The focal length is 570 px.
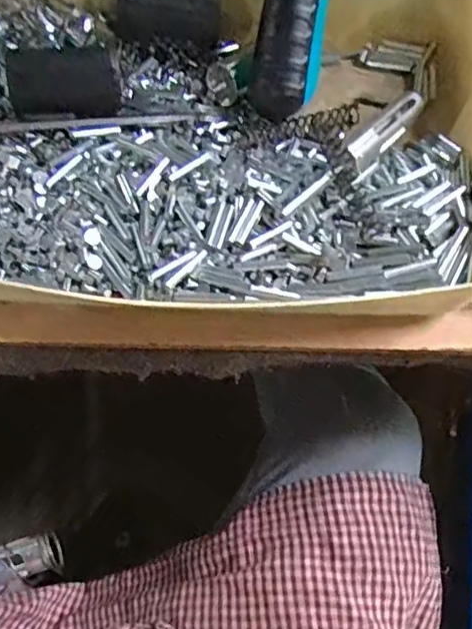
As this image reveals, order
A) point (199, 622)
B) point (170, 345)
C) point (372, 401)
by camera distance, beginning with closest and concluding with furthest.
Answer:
point (170, 345) < point (199, 622) < point (372, 401)

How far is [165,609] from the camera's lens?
0.406 metres

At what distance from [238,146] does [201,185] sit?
0.053 m

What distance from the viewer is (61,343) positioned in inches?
12.26

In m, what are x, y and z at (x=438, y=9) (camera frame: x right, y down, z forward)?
(0.122, -0.183, 0.392)

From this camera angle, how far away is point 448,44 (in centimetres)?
39.7

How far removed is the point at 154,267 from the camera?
291 mm

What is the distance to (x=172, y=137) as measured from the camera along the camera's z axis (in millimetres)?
348

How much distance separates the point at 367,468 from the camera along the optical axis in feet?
1.398

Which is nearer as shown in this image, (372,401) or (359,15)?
(359,15)

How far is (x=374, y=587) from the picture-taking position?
15.07 inches

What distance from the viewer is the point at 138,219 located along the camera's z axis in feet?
1.013

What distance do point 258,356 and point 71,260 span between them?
0.376ft

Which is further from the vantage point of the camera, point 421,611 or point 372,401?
point 372,401

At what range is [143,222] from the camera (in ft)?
0.996

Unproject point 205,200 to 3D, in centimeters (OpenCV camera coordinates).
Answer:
(-1.7, -5.9, 31.3)

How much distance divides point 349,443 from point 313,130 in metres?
0.230

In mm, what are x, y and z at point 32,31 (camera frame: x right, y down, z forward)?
(-125, -171, 370)

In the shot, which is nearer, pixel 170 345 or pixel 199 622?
pixel 170 345

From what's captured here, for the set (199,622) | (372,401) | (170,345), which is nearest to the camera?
(170,345)

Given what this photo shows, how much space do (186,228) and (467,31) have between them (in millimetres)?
217

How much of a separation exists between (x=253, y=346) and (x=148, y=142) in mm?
132

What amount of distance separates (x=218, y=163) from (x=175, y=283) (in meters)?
0.086
